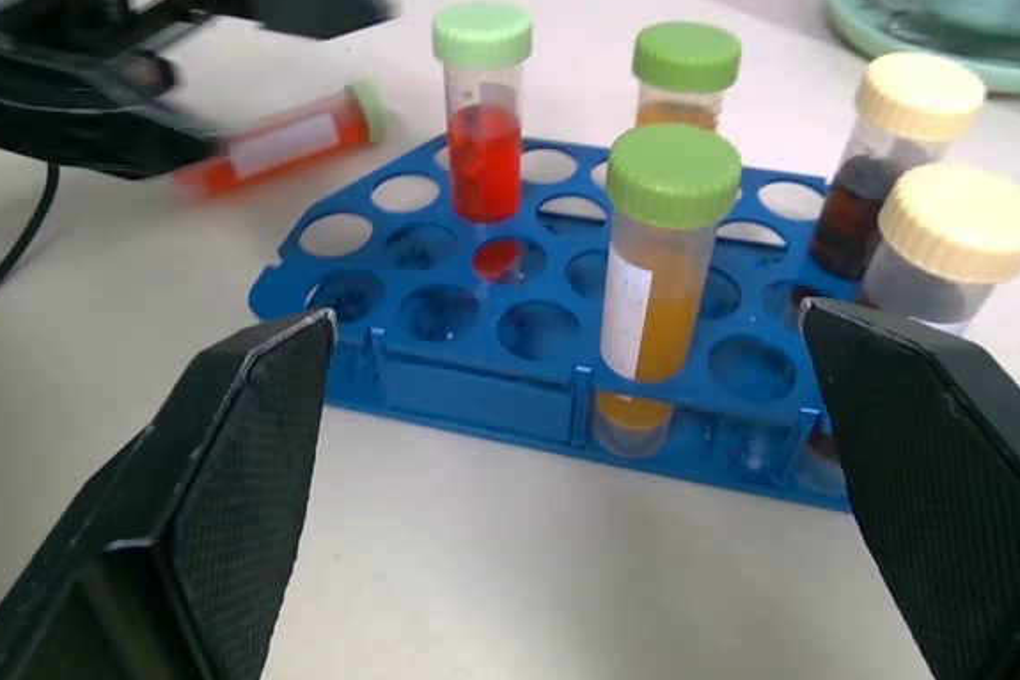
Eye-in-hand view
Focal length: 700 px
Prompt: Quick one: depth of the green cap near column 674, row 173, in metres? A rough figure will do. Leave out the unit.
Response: 0.17

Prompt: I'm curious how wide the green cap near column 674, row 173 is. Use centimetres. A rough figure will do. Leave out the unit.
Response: 3

